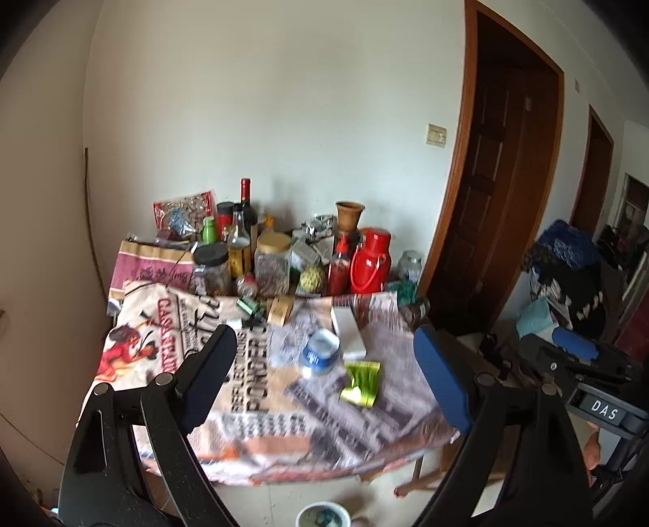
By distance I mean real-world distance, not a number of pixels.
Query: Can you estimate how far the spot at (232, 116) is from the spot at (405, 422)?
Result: 93cm
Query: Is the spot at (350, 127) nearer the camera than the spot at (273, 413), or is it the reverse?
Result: the spot at (273, 413)
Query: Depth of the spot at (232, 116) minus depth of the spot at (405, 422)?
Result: 30cm
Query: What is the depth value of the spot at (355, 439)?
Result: 34cm
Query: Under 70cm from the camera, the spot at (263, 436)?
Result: yes
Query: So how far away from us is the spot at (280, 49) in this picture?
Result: 57cm
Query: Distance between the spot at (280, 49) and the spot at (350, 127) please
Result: 37cm
